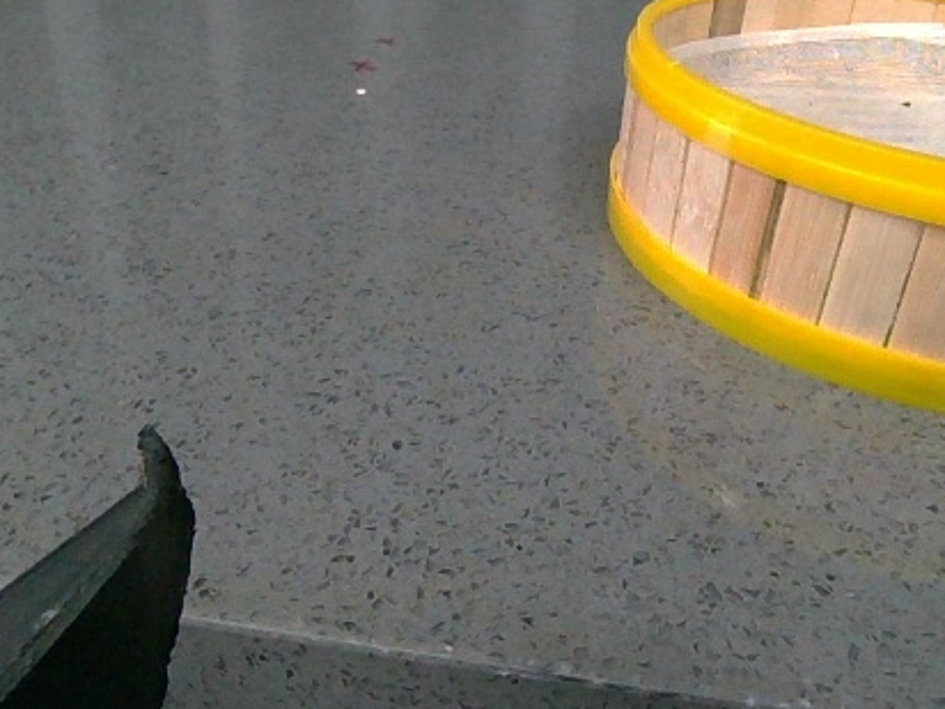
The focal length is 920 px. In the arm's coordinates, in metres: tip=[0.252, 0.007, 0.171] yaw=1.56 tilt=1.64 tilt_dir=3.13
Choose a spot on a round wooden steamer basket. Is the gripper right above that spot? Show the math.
Round wooden steamer basket: pixel (920, 187)
Going straight down, the gripper lands: below the image
Error right in the image ~ 0.095 m
Error up in the image ~ 0.123 m
Image right, in the arm's axes = (cos(yaw), sin(yaw)) = (cos(1.56), sin(1.56)) = (0.011, 1.000)
Image up, in the arm's axes = (-sin(yaw), cos(yaw)) = (-1.000, 0.011)
Move = error right * image right + error up * image up = 0.095 * (0.011, 1.000) + 0.123 * (-1.000, 0.011) = (-0.122, 0.096) m
Goal = tip + move = (0.252, 0.007) + (-0.122, 0.096) = (0.130, 0.103) m
Length of the move = sqrt((-0.122)**2 + 0.096**2) = 0.155 m
Lined up (within 0.02 m)? 0.155 >= 0.02, so no
